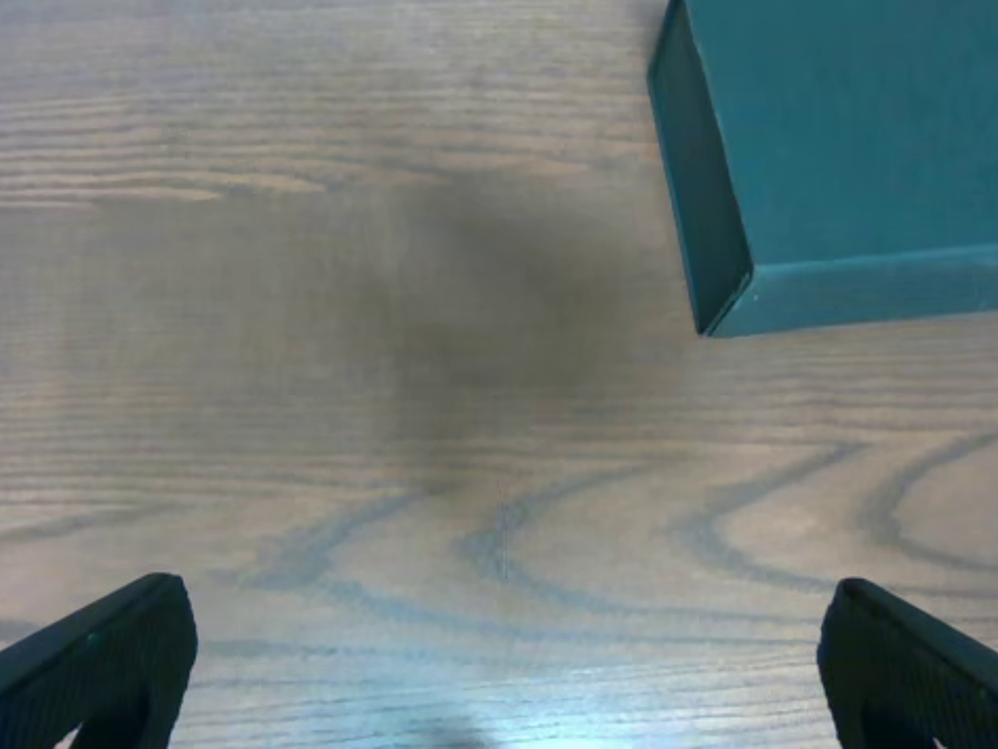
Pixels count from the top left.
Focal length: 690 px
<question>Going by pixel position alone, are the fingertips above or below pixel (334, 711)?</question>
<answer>Above.</answer>
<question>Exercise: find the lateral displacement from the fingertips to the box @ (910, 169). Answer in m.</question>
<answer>0.190 m right.</answer>
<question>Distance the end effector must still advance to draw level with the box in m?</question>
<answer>0.255 m.</answer>
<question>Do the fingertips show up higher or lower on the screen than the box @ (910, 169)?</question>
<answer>Lower.</answer>
